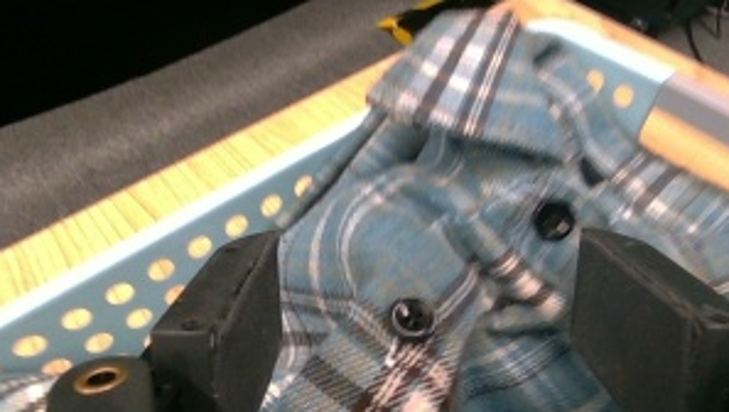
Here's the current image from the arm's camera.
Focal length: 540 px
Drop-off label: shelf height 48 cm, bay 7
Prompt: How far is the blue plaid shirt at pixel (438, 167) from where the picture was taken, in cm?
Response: approx. 16cm

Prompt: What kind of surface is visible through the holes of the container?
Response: A light wood-look surface.

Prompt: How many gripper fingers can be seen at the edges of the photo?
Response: There are two gripper fingers.

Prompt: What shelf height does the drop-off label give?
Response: The label gives a shelf height of 48 cm.

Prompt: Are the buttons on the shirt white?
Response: No, they're black.

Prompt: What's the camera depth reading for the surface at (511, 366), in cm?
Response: approx. 15cm

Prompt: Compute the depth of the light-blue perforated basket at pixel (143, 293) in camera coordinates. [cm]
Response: approx. 19cm

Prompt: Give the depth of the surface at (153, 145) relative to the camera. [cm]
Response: approx. 128cm

